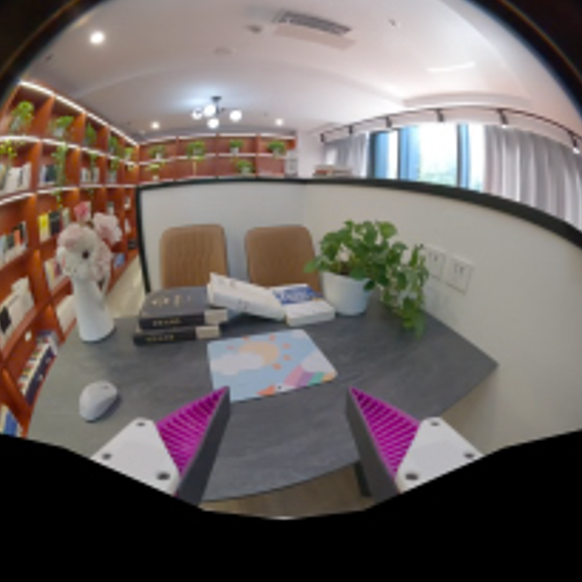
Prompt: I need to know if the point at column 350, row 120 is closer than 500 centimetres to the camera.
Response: yes

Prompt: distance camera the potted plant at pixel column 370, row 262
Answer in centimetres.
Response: 62.2 centimetres

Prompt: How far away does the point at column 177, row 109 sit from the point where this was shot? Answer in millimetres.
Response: 2461 millimetres

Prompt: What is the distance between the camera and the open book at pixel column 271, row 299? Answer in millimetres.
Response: 726 millimetres

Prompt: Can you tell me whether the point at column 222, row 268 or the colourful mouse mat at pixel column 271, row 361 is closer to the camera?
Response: the colourful mouse mat at pixel column 271, row 361

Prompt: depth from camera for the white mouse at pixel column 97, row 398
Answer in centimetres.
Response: 32.2 centimetres

